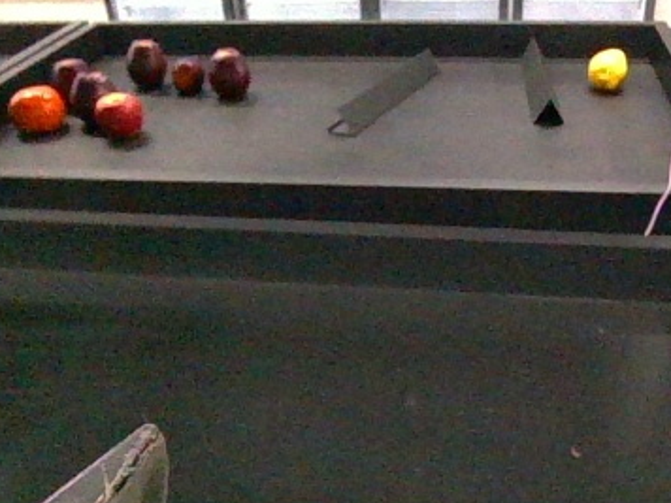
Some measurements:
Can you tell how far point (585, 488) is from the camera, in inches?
about 22.6 in
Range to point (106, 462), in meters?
about 0.088 m
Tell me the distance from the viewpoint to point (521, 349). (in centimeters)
about 73.2 cm
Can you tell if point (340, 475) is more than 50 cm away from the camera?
yes
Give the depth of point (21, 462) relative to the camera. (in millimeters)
about 640 mm
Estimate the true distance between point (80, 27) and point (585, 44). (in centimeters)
about 103.7 cm
